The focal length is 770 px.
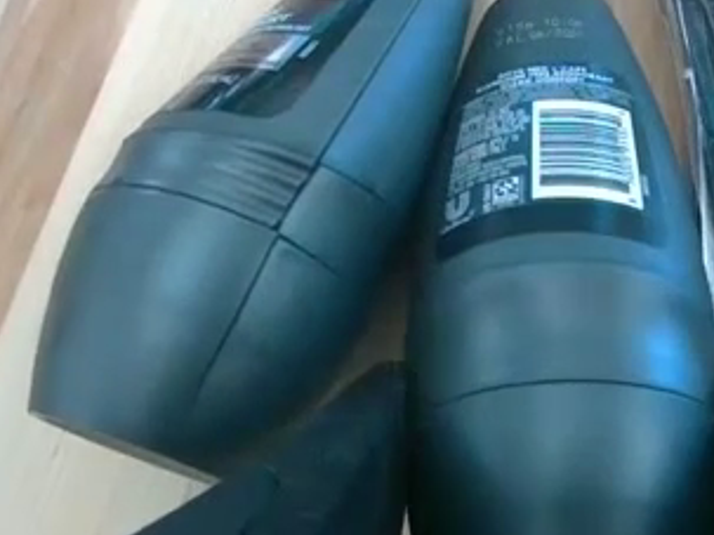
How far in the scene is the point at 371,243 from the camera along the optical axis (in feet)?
0.364

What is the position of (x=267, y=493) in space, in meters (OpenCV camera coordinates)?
(-0.007, 0.020, 0.069)

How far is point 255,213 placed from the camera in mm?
103

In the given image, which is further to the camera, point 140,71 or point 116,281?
point 140,71

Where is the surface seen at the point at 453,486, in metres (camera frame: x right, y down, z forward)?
(0.011, 0.025, 0.087)

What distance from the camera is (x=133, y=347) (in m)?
0.101

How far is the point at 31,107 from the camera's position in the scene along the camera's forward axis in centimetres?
16.9

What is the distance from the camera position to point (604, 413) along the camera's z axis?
0.274ft

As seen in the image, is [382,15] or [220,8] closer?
[382,15]

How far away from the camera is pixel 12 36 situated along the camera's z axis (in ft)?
0.578

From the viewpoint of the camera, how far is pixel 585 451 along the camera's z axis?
0.270 feet

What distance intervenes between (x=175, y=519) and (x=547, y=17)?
0.326 feet

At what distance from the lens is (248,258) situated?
0.334 feet

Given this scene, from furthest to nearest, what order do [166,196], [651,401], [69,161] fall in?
[69,161]
[166,196]
[651,401]

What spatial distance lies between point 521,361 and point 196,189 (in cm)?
4.8

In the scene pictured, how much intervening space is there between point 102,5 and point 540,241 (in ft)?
0.400

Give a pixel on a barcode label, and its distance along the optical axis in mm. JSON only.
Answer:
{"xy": [587, 154], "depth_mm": 103}

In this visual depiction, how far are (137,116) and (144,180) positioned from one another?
59 mm
